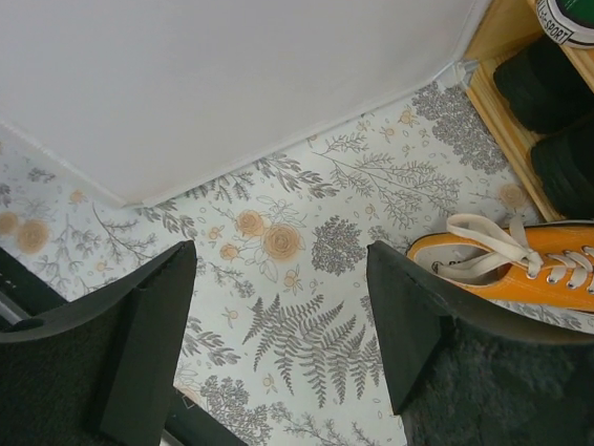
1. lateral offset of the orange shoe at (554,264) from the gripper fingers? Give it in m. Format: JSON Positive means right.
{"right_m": 0.228}
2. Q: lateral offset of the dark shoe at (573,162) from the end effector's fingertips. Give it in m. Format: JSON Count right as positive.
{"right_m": 0.260}
